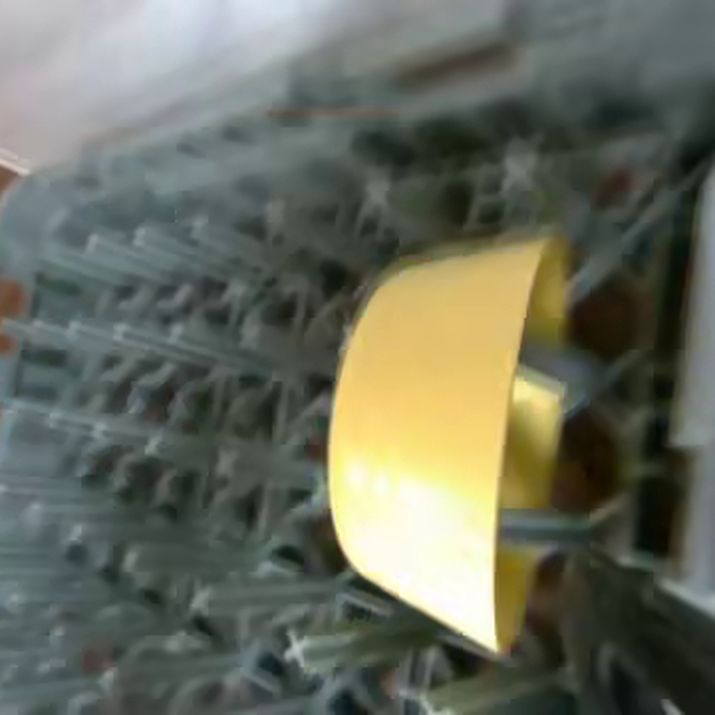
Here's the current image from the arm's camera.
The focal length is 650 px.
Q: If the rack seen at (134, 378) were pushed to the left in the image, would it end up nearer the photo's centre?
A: no
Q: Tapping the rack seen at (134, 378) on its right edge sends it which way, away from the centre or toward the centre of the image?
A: away from the centre
